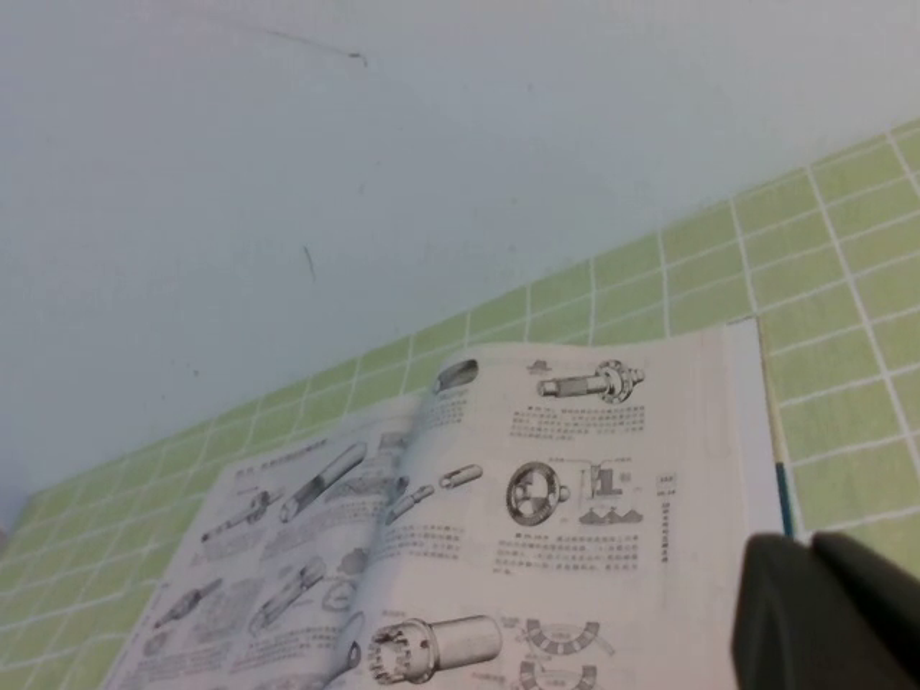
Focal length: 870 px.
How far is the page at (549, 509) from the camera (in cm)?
39.4
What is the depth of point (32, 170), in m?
0.550
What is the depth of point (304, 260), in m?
0.586
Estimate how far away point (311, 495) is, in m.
0.508
